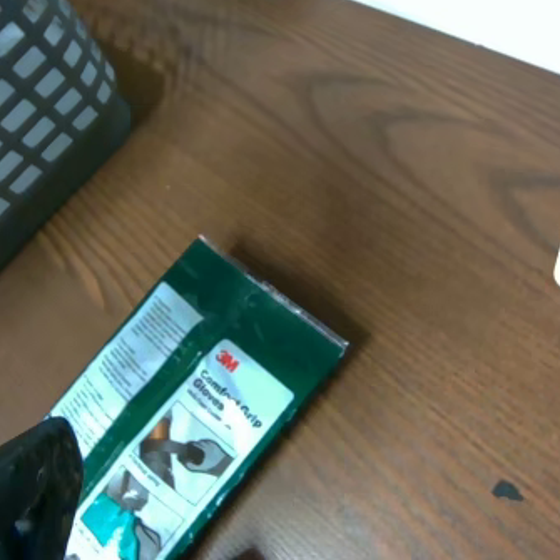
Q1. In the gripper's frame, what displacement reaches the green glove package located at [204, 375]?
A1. Left 8.5 centimetres / down 13.5 centimetres / forward 20.2 centimetres.

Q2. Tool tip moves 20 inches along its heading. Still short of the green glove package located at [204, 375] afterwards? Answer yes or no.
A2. No.

